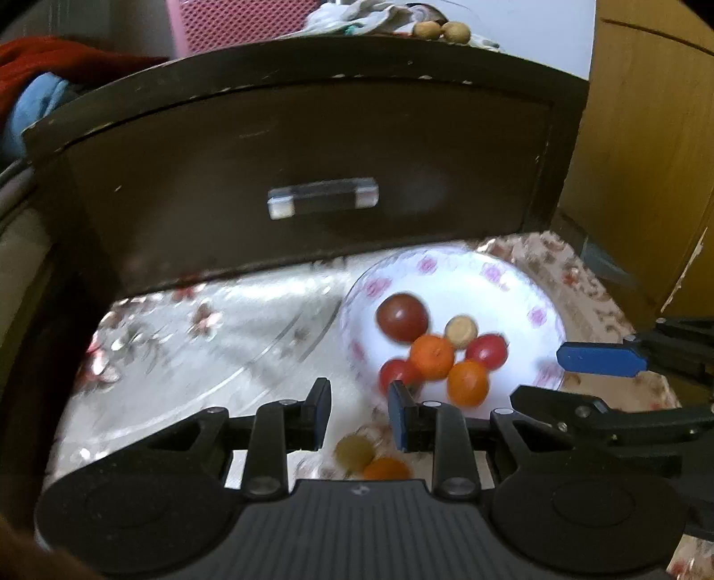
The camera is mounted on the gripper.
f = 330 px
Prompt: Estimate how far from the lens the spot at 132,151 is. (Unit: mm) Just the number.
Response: 196

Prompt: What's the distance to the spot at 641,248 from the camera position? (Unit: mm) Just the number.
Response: 541

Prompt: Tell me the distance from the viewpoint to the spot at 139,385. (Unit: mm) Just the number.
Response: 234

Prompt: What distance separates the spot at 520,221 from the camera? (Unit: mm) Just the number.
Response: 335

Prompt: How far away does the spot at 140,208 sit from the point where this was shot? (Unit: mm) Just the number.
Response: 233

